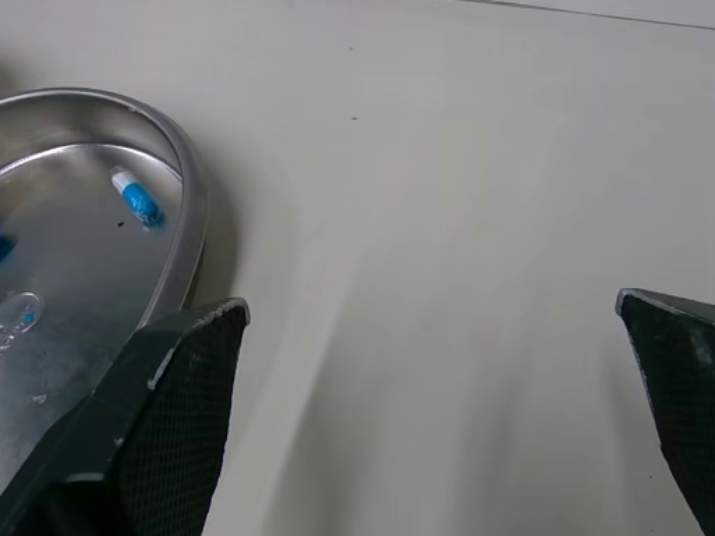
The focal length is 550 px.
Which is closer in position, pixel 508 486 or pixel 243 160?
pixel 508 486

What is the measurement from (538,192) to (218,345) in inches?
4.53

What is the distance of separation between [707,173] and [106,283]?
7.36 inches

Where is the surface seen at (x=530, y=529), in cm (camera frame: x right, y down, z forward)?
(3.6, 5.4, 10.9)

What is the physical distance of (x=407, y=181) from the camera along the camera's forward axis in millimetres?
172

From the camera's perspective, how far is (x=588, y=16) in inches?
8.44

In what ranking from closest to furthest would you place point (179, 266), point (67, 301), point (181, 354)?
point (181, 354) < point (179, 266) < point (67, 301)

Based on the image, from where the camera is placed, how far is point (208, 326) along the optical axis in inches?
3.27

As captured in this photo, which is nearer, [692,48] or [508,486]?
[508,486]

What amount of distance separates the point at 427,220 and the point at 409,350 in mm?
43

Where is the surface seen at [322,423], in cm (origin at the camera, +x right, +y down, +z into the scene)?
(-0.8, 3.7, 13.0)

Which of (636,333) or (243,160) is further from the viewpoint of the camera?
(243,160)

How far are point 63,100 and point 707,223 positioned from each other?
0.211m

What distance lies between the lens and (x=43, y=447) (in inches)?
2.32

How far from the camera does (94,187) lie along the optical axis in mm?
188

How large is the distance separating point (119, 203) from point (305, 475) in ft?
0.370

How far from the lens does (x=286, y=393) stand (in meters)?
0.135

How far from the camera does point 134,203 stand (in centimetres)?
17.6

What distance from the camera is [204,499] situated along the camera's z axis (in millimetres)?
77

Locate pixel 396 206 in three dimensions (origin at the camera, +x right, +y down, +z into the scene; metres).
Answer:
(0.012, -0.019, 0.166)

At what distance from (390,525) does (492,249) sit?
0.078m

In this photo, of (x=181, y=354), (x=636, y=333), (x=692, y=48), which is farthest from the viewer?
(x=692, y=48)

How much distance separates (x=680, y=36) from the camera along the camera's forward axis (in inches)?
7.95
